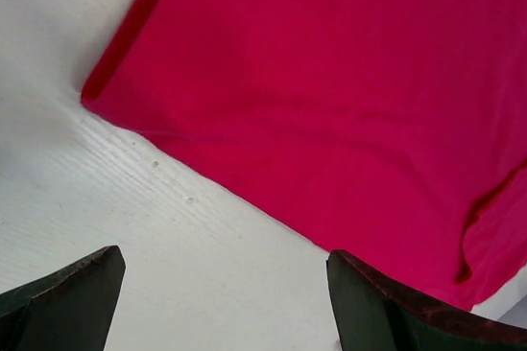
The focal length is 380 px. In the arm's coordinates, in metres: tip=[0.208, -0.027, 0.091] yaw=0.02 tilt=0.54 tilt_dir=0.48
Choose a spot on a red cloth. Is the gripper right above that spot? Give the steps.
Red cloth: at (372, 109)
Spot straight below the gripper: (160, 169)
Gap right in the picture ~ 0.142 m
Gap up in the picture ~ 0.008 m
Picture right, in the arm's axes = (cos(yaw), sin(yaw)) = (cos(0.02), sin(0.02)) = (1.000, 0.020)
Picture up, in the arm's axes = (-sin(yaw), cos(yaw)) = (-0.020, 1.000)
Move = gap right * picture right + gap up * picture up = 0.142 * (1.000, 0.020) + 0.008 * (-0.020, 1.000) = (0.142, 0.011) m
New position = tip + move = (0.208, -0.027) + (0.142, 0.011) = (0.350, -0.016) m
Distance to move = sqrt(0.142**2 + 0.011**2) = 0.142 m
Lined up (within 0.02 m)? 0.142 >= 0.02, so no
